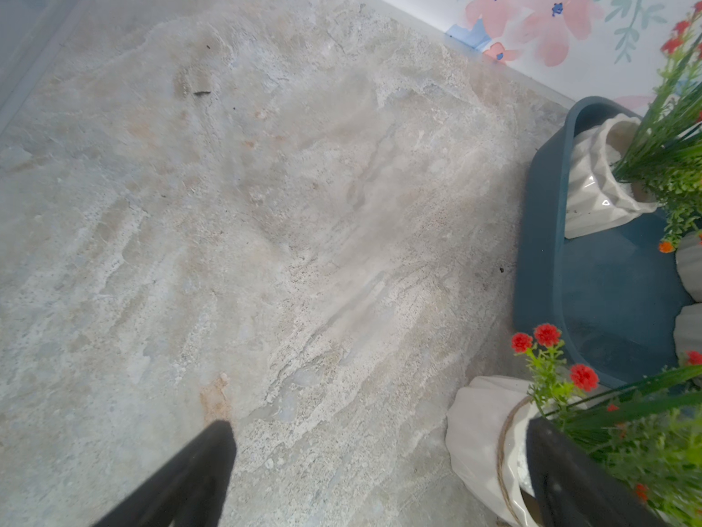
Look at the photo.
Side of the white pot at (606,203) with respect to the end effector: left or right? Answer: right
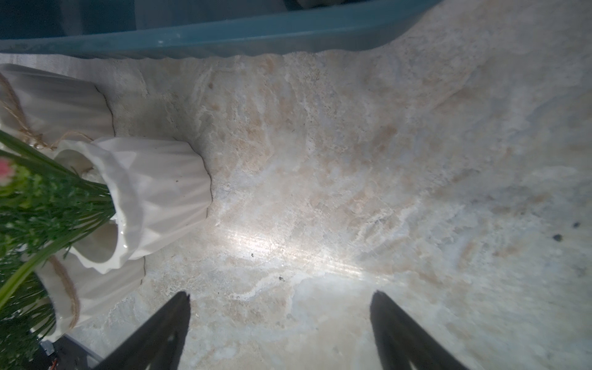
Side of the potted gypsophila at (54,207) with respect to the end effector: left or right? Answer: left
